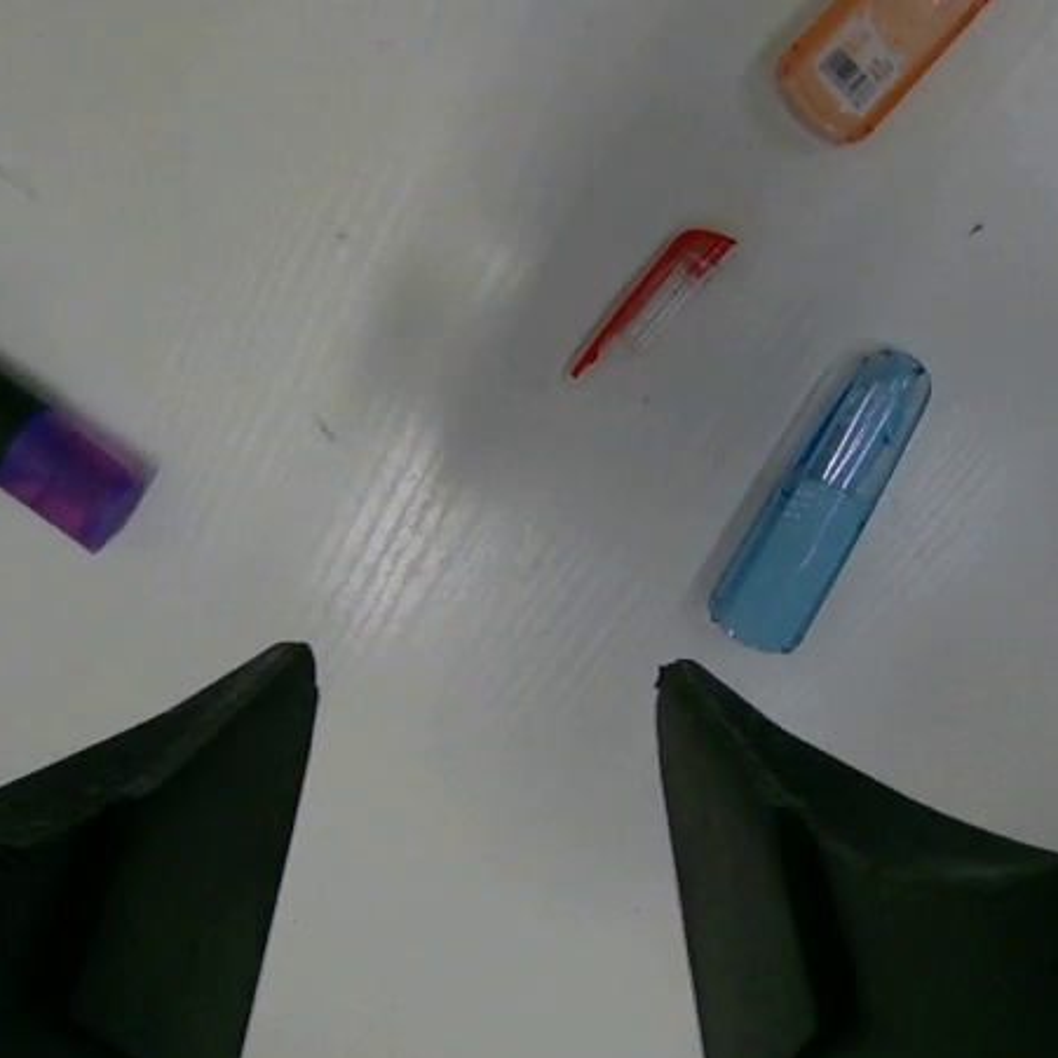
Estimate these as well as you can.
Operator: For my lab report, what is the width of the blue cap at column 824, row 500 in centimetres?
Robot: Looks like 2.4cm.
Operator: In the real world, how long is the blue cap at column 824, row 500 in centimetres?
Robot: It comes to about 8.4cm.
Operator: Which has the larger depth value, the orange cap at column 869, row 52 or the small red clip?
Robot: The small red clip sits farther back.
